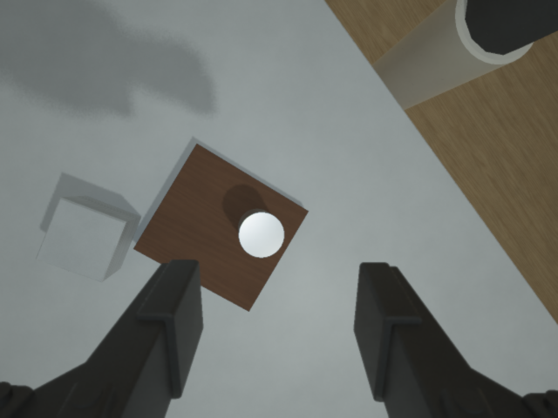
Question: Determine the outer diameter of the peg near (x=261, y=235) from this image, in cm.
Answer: 3.4

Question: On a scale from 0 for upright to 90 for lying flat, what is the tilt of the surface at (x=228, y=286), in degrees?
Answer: 90

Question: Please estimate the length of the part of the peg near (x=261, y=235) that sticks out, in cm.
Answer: 5.3

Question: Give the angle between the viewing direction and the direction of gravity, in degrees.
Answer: 8

